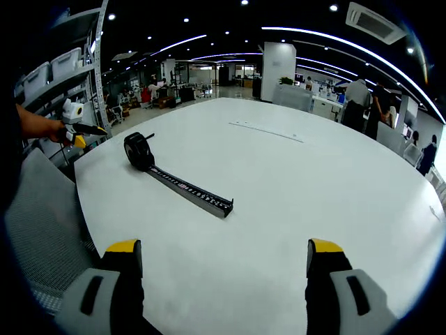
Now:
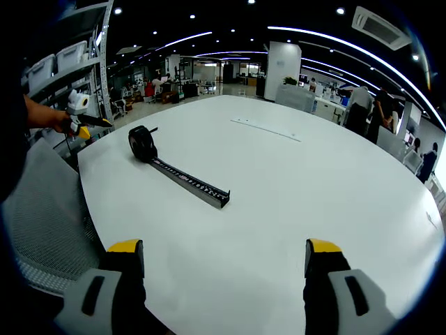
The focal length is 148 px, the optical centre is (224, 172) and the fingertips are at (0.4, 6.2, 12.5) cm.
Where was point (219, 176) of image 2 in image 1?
[221, 183]
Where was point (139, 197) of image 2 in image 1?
[137, 209]
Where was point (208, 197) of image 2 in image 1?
[209, 206]
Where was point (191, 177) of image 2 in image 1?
[191, 186]
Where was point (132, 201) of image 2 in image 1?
[130, 212]
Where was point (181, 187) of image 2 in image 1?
[181, 196]
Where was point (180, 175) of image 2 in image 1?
[180, 183]
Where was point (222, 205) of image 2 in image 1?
[226, 215]
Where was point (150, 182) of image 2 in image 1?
[148, 191]
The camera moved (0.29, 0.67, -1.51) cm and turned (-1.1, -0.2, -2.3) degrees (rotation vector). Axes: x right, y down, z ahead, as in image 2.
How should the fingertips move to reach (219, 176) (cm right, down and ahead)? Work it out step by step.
Match in image 1: (221, 183)
Lens distortion: small
Without the rotation = (221, 183) rotated by (1.1, 0.2, 2.3) degrees = (221, 180)
Shift in y = 180 - 176 = 4 px, too small to triangulate
Depth by eye ~ 30.6 cm
Right of the camera = (x - centre x) * depth / focal length = (219 - 224) * 30.6 / 148 = -1.0 cm
Down from the camera = (y - centre y) * depth / focal length = (176 - 172) * 30.6 / 148 = 0.8 cm
Offset = (right, down, depth) - fingertips = (-1.0, 0.8, 30.6) - (0.4, 6.2, 12.5) = (-1.4, -5.4, 18.1) cm
Would the fingertips close on that exact spot? no
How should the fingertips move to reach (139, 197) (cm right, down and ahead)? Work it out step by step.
Match in image 1: (137, 209)
Lens distortion: too large to triangulate
Depth by eye ~ 24.9 cm
Right of the camera ~ -16.4 cm
Down from the camera ~ 5.0 cm
Offset = (right, down, depth) - fingertips = (-16.4, 5.0, 24.9) - (0.4, 6.2, 12.5) = (-16.8, -1.2, 12.4) cm
Would the fingertips close on that exact spot? no
